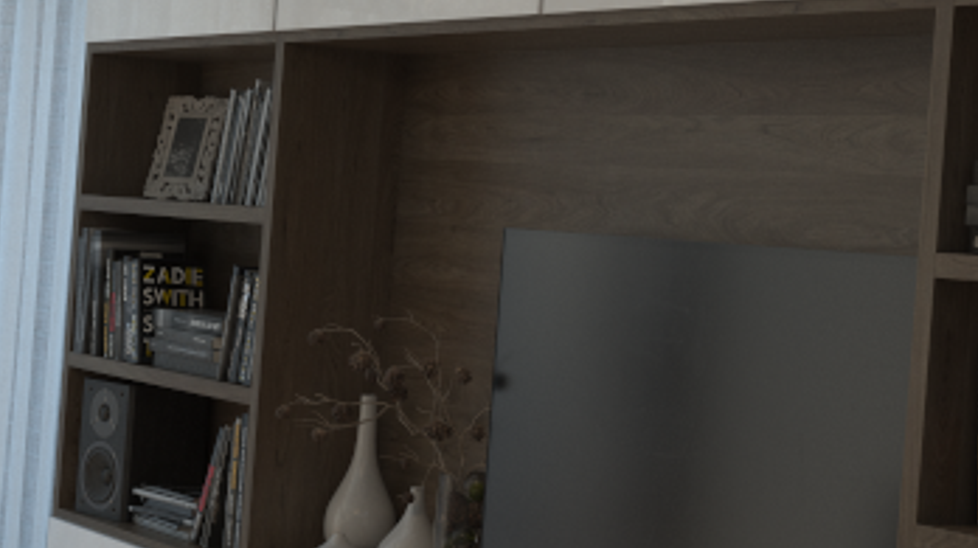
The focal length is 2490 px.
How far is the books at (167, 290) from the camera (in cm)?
605.0
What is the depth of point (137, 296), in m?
6.12
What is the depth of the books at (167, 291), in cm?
599.1
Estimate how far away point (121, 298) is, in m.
6.17
